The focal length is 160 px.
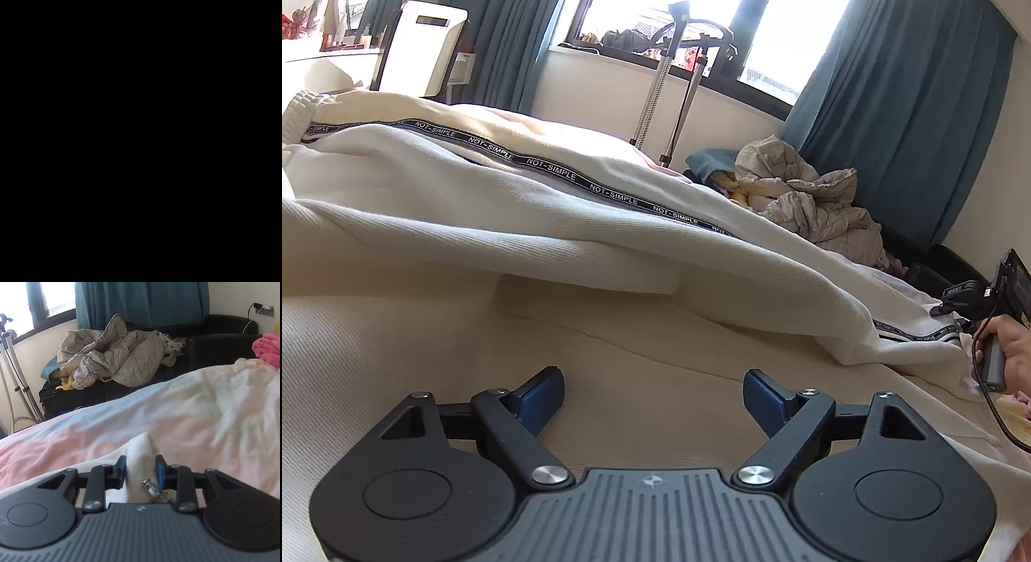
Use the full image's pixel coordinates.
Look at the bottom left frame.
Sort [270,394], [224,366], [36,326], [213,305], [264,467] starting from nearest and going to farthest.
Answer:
[264,467] < [270,394] < [224,366] < [36,326] < [213,305]

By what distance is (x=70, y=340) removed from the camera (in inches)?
33.20

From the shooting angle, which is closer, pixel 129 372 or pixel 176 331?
pixel 129 372

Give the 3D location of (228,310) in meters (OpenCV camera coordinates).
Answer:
(0.778, -0.982, 0.995)

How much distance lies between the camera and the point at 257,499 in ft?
0.166

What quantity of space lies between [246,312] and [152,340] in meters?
0.864

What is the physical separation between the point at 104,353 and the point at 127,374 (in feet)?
0.582

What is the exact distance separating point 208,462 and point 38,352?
1396 mm

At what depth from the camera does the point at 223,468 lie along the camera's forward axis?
0.577ft

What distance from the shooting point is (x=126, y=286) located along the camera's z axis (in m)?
0.918

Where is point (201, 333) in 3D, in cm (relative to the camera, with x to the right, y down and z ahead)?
(60.3, -86.0, 131.6)

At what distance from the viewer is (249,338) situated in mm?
709

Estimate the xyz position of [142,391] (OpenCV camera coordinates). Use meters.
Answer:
(0.005, -0.059, 0.302)

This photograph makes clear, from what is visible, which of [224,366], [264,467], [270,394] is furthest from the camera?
[224,366]

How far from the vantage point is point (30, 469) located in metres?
0.193

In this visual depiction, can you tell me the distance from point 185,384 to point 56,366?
943mm

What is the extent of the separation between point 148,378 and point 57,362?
587 mm

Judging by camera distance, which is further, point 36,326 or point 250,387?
point 36,326

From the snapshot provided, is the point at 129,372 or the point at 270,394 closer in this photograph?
the point at 270,394

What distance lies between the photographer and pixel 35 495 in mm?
55

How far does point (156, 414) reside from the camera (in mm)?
244

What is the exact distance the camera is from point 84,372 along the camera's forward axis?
2.460ft

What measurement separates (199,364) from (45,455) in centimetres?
77.6
